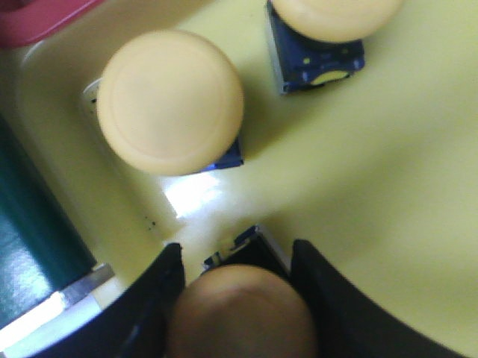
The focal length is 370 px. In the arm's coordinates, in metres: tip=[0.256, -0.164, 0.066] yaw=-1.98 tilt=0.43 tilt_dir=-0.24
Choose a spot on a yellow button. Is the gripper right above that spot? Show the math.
Yellow button: pixel (240, 312)
Spot straight below the gripper: (245, 271)
Gap right in the picture: about 0.001 m
Gap up in the picture: about -0.003 m
Picture right, in the arm's axes = (cos(yaw), sin(yaw)) = (cos(-1.98), sin(-1.98)) = (-0.398, -0.917)
Picture up, in the arm's axes = (-sin(yaw), cos(yaw)) = (0.917, -0.398)
Move = gap right * picture right + gap up * picture up = 0.001 * (-0.398, -0.917) + (-0.003) * (0.917, -0.398) = (-0.003, 0.000) m
New position = tip + move = (0.256, -0.164) + (-0.003, 0.000) = (0.253, -0.164) m
Length of the move = sqrt((-0.003)^2 + 0.000^2) = 0.003 m
Lined up (within 0.02 m)? 0.003 < 0.02, so yes
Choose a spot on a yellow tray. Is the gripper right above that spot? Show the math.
Yellow tray: pixel (388, 187)
Spot straight below the gripper: (245, 271)
Gap right in the picture: about 0.062 m
Gap up in the picture: about 0.026 m
Picture right, in the arm's axes = (cos(yaw), sin(yaw)) = (cos(-1.98), sin(-1.98)) = (-0.398, -0.917)
Picture up, in the arm's axes = (-sin(yaw), cos(yaw)) = (0.917, -0.398)
Move = gap right * picture right + gap up * picture up = 0.062 * (-0.398, -0.917) + 0.026 * (0.917, -0.398) = (-0.001, -0.067) m
New position = tip + move = (0.256, -0.164) + (-0.001, -0.067) = (0.255, -0.231) m
Length of the move = sqrt((-0.001)^2 + (-0.067)^2) = 0.067 m
Lined up (within 0.02 m)? 0.067 >= 0.02, so no
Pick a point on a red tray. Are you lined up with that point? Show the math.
Red tray: pixel (36, 16)
Spot straight below the gripper: (245, 271)
Gap right in the picture: about -0.080 m
Gap up in the picture: about 0.096 m
Picture right, in the arm's axes = (cos(yaw), sin(yaw)) = (cos(-1.98), sin(-1.98)) = (-0.398, -0.917)
Picture up, in the arm's axes = (-sin(yaw), cos(yaw)) = (0.917, -0.398)
Move = gap right * picture right + gap up * picture up = -0.080 * (-0.398, -0.917) + 0.096 * (0.917, -0.398) = (0.120, 0.035) m
New position = tip + move = (0.256, -0.164) + (0.120, 0.035) = (0.376, -0.129) m
Length of the move = sqrt(0.120^2 + 0.035^2) = 0.125 m
Lined up (within 0.02 m)? 0.125 >= 0.02, so no
